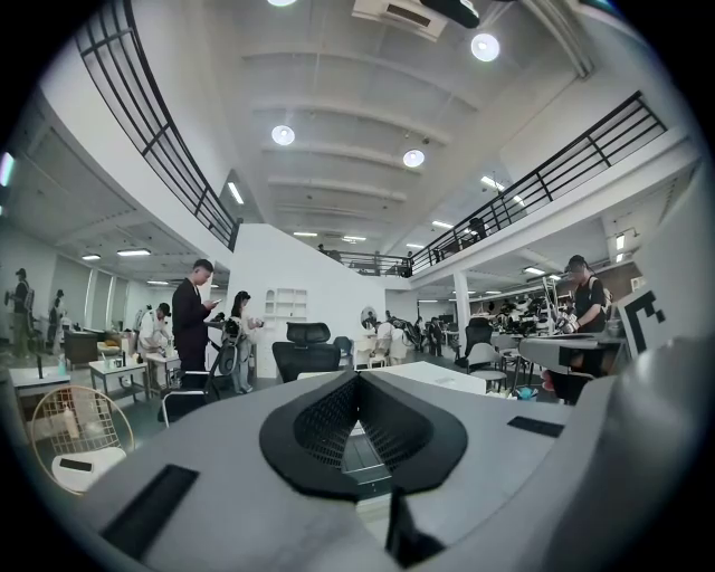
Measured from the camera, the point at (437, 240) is 5.18 m away.
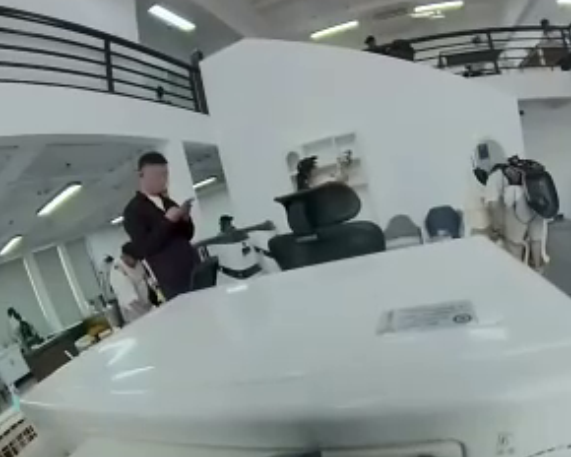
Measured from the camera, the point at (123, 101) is 3.28 m away.
